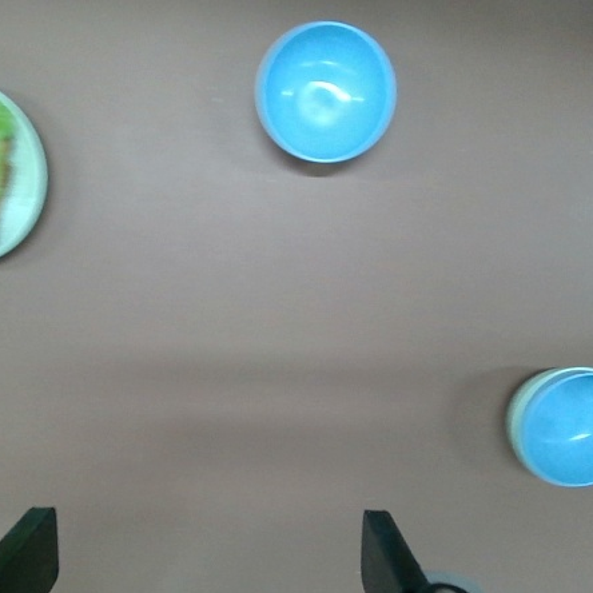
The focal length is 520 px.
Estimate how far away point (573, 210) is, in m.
0.580
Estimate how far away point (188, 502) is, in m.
0.624
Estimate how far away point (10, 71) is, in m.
0.549
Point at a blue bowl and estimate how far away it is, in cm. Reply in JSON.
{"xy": [325, 86], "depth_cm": 54.7}
